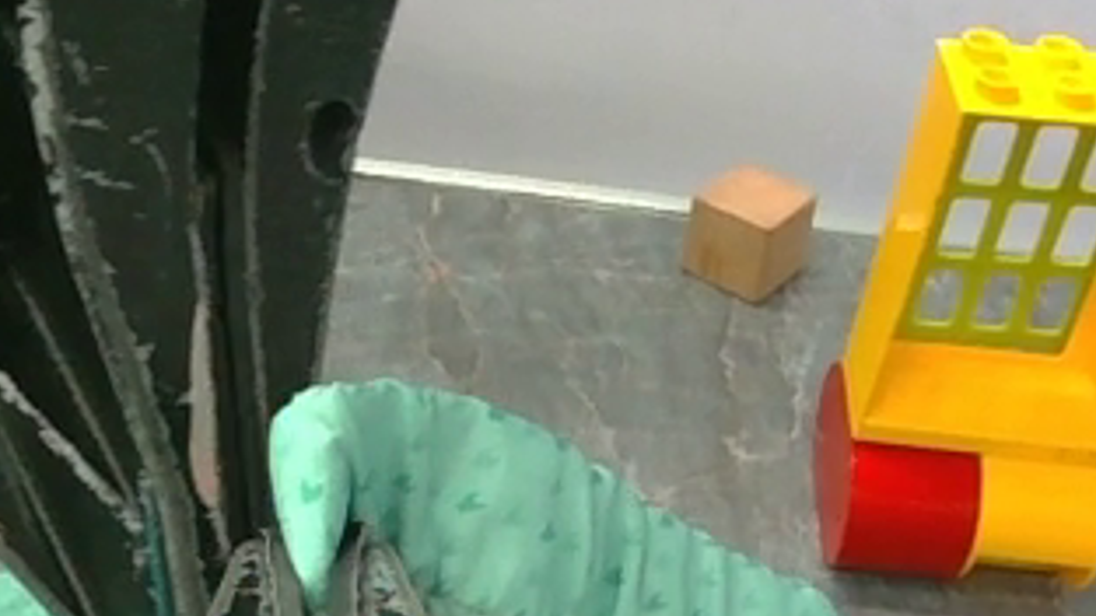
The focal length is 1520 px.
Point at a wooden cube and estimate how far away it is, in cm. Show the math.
Position in the image: (754, 211)
Edges: (690, 210), (807, 257)
Span in pixels = √((807 − 690)² + (257 − 210)²) = 126 px
Actual span ≈ 4.1 cm
Depth = focal length × actual span / span in pixels = 1520 × 4.1 / 126 = 49.5 cm
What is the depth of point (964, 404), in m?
0.377
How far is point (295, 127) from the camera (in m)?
0.168
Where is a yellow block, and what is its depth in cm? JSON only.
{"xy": [1052, 502], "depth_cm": 37.3}
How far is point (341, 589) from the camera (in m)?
0.127
